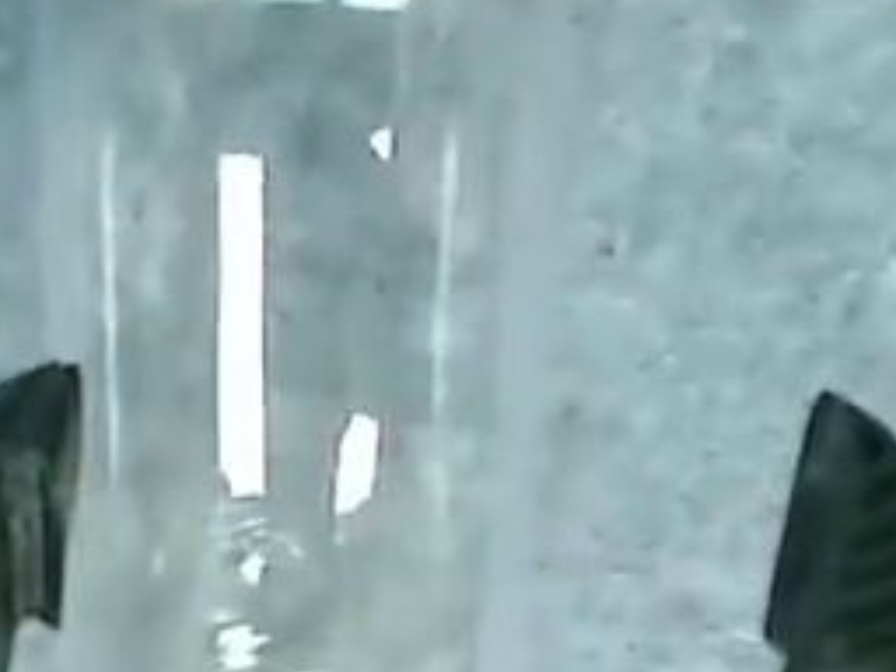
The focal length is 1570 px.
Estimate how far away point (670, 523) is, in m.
0.161
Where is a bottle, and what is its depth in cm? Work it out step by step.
Position in the image: (292, 19)
Opposite edges: (47, 269), (530, 269)
Size in the image = 530 - 47 = 483 px
True size: about 4.6 cm
Depth = focal length * true size / size in the image = 1570 * 4.6 / 483 = 15.0 cm
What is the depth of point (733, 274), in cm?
15.2
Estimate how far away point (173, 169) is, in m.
0.147
